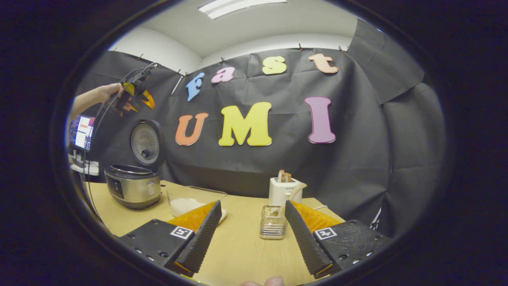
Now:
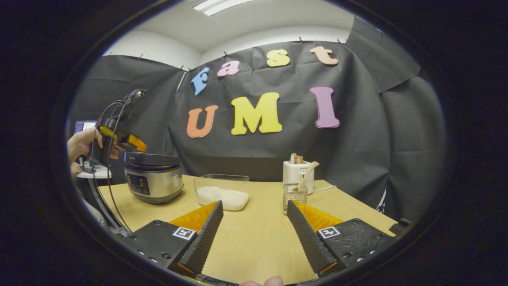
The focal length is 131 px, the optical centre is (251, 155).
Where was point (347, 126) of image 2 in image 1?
[344, 141]
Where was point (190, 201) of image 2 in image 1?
[166, 210]
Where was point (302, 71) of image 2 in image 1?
[298, 80]
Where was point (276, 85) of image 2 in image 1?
[269, 94]
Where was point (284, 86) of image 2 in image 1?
[278, 95]
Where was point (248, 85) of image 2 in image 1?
[240, 94]
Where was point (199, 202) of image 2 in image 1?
[172, 213]
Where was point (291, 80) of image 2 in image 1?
[286, 89]
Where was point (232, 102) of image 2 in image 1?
[222, 111]
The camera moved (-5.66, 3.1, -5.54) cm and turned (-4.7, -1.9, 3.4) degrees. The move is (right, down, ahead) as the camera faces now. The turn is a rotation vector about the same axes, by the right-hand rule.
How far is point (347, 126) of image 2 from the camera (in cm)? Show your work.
Same point in image 1: (344, 141)
Lens distortion: too large to triangulate
Depth ≈ 61.8 cm
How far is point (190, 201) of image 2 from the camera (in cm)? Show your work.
Same point in image 1: (166, 210)
Lens distortion: too large to triangulate
Depth ≈ 48.3 cm
